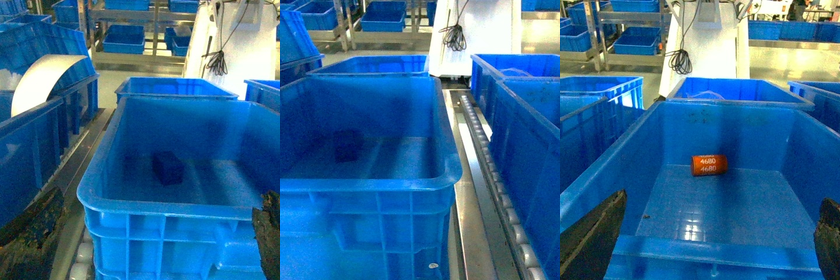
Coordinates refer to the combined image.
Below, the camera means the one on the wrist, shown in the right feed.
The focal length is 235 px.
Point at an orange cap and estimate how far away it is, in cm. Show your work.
Location: (708, 164)
Endpoints: (691, 166), (727, 164)
Size in the image = √((727 − 691)² + (166 − 164)²) = 36 px
Physical size ≈ 8.5 cm
Depth = focal length × physical size ÷ size in the image = 235 × 8.5 ÷ 36 = 55.5 cm
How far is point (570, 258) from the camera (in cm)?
6.4
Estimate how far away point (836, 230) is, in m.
0.083
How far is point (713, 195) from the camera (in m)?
0.474
